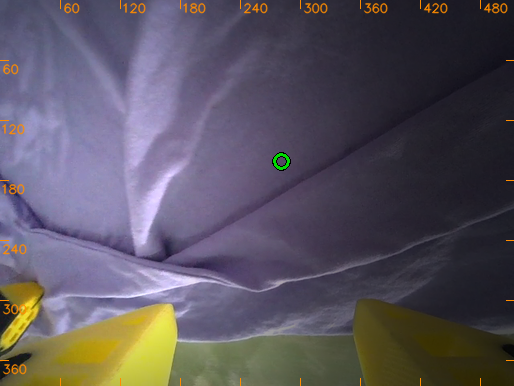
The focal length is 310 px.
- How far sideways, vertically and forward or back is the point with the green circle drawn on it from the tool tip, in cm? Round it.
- 1 centimetre to the right; 2 centimetres up; 8 centimetres forward
